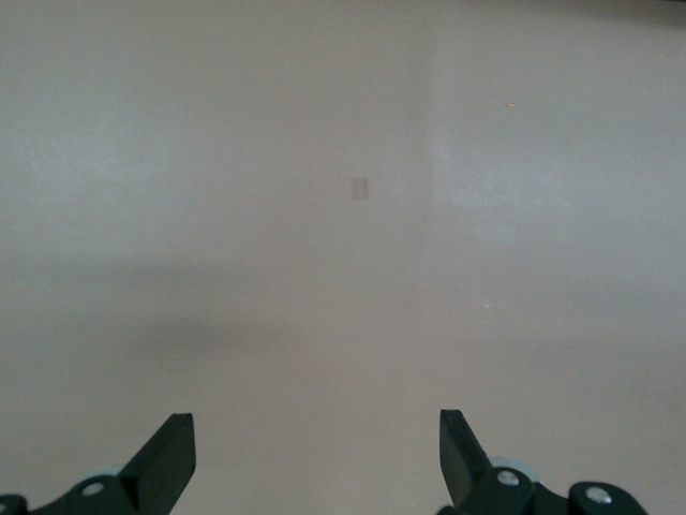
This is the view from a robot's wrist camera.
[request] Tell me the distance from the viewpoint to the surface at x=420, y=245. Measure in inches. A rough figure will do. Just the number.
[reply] 23
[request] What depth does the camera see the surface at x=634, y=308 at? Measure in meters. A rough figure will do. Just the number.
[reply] 0.60
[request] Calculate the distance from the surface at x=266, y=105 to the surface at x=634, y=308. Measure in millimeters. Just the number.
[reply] 591
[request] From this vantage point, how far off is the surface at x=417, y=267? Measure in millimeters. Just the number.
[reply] 580
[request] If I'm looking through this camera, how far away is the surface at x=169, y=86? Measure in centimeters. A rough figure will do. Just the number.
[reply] 54
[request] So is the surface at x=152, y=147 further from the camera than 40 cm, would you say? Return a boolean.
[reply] True
